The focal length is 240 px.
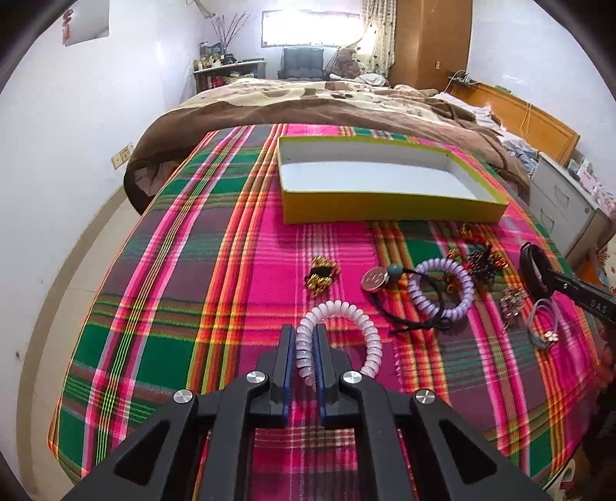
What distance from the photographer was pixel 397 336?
0.464ft

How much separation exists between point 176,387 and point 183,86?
2.636 metres

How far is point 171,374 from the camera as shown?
0.388 ft

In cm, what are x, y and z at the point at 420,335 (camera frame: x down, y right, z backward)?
(4.4, 7.8, -14.2)

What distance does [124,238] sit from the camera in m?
0.974

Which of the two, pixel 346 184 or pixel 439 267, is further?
pixel 346 184

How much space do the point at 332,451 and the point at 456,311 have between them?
121mm

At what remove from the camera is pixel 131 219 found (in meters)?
1.065

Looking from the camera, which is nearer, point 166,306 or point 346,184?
point 166,306

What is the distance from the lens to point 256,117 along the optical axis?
0.634 meters

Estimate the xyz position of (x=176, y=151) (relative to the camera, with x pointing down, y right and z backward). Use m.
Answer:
(-0.393, -0.426, -0.630)

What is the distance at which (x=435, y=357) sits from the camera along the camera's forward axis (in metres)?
0.131

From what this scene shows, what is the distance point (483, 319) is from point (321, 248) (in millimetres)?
148

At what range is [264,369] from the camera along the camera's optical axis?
8.6 centimetres

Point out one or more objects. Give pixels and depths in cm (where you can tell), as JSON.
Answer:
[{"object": "pale pink spiral band", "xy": [362, 328]}, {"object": "open yellow box", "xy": [385, 208], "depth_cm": 20.1}, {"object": "lilac spiral band", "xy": [442, 292]}, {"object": "round metal pendant", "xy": [374, 278], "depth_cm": 16.2}]

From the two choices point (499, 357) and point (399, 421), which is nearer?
point (399, 421)

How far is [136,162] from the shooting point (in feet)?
2.021

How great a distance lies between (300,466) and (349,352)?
0.074 m
